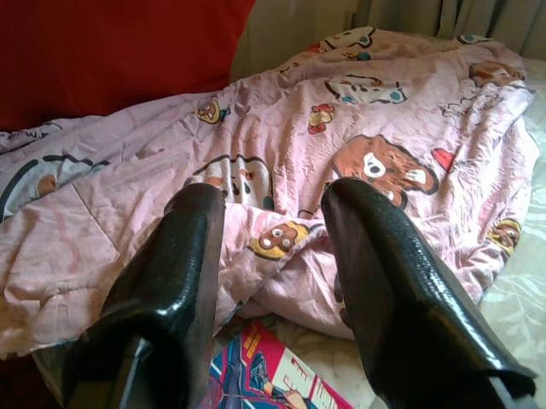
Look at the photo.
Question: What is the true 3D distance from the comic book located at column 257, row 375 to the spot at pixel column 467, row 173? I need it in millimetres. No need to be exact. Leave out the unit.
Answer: 512

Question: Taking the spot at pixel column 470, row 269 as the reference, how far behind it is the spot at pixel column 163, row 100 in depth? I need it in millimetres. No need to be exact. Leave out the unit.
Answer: 288

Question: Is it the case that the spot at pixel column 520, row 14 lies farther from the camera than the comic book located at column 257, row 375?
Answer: Yep.

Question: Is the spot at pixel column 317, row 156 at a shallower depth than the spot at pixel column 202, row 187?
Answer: Nope.

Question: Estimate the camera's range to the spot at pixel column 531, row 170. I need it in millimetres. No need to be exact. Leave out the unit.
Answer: 640

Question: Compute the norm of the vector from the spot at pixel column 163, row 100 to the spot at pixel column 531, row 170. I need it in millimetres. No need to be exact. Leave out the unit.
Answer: 761

